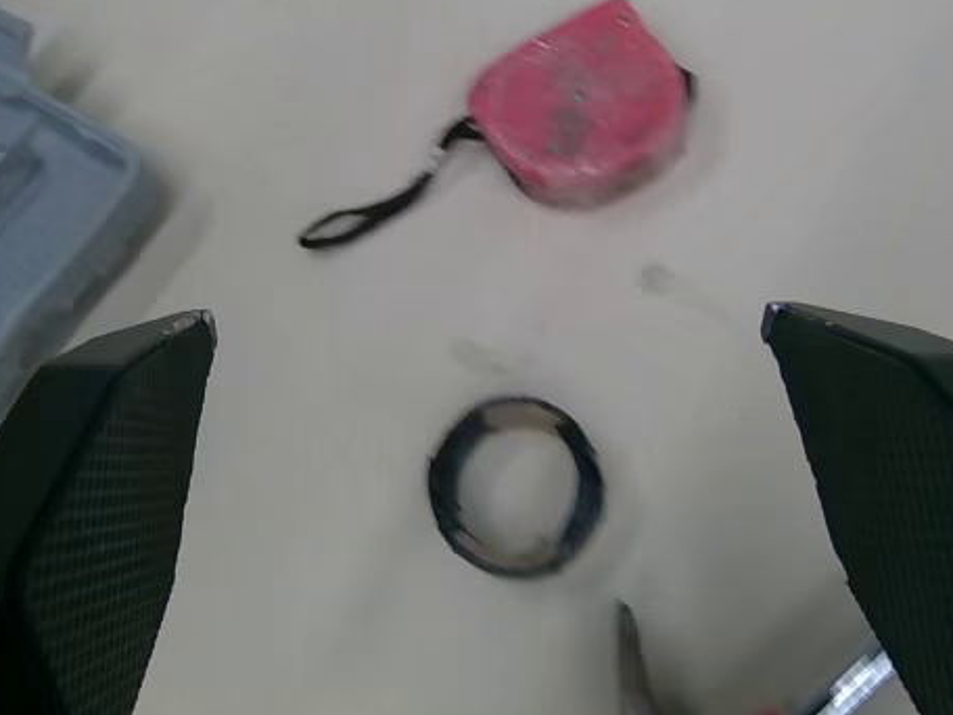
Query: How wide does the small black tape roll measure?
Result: approx. 4.3 cm
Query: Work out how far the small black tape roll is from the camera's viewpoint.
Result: approx. 21.3 cm
